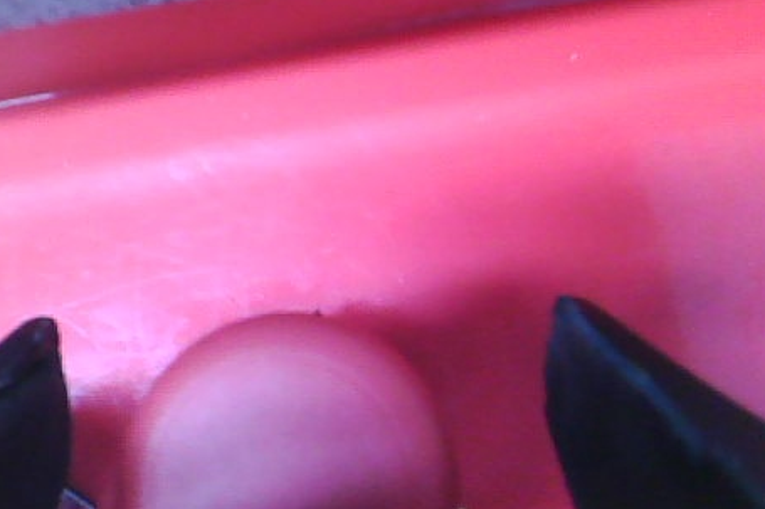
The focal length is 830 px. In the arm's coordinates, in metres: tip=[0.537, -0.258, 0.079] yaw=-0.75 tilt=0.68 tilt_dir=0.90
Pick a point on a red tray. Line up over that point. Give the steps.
Red tray: pixel (157, 175)
Going straight down, the gripper lands at: (320, 374)
Gap right in the image ≈ -0.037 m
Gap up in the image ≈ 0.045 m
Image right, in the arm's axes = (cos(yaw), sin(yaw)) = (cos(-0.75), sin(-0.75)) = (0.732, -0.682)
Image up, in the arm's axes = (-sin(yaw), cos(yaw)) = (0.682, 0.732)
Move = gap right × image right + gap up × image up = -0.037 × (0.732, -0.682) + 0.045 × (0.682, 0.732) = (0.004, 0.058) m
New position = tip + move = (0.537, -0.258) + (0.004, 0.058) = (0.541, -0.200) m
Distance to move = √(0.004² + 0.058²) = 0.058 m
Lined up before moving (within 0.02 m)? 0.058 ≥ 0.02, so no
